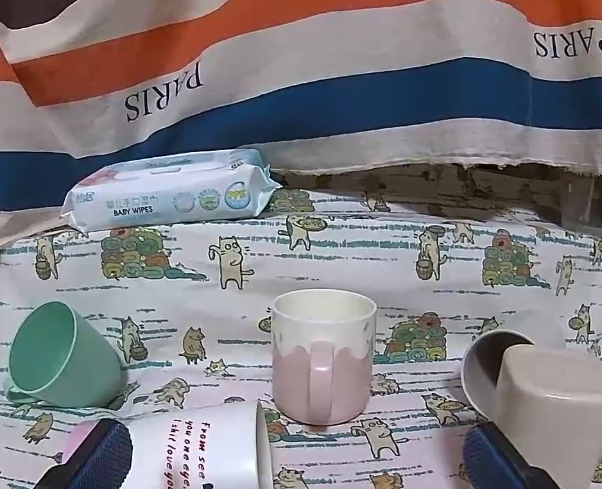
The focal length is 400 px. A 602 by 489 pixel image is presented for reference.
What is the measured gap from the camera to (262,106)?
0.423 meters

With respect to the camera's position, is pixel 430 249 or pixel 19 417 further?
pixel 430 249

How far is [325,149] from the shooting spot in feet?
1.429

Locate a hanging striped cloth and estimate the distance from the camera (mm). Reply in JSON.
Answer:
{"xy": [271, 27], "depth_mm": 392}

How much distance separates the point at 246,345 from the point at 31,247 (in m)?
0.255

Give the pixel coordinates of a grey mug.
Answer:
(496,362)

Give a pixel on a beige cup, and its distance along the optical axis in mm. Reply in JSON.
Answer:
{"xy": [557, 413], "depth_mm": 137}

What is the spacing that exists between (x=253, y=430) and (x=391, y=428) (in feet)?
0.539

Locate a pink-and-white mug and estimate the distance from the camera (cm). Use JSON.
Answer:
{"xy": [323, 359], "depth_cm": 26.8}

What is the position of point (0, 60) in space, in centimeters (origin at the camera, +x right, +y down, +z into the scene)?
(-31.6, -21.7, 30.1)

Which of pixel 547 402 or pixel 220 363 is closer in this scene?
pixel 547 402

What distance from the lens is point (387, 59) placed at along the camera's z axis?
0.390 m

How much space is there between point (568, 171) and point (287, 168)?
35.3 cm

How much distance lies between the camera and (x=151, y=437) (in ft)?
0.532

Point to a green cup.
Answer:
(66,359)

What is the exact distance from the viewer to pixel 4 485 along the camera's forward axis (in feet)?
0.590

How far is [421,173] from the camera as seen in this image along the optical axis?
1.780 feet

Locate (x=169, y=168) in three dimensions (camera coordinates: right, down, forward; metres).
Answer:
(-0.129, -0.078, 0.373)

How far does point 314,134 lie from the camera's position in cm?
42.8

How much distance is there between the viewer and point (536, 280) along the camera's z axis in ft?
1.335

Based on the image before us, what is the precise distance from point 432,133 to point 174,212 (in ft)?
0.885

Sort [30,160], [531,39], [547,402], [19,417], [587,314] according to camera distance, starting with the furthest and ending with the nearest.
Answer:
[587,314], [531,39], [30,160], [19,417], [547,402]
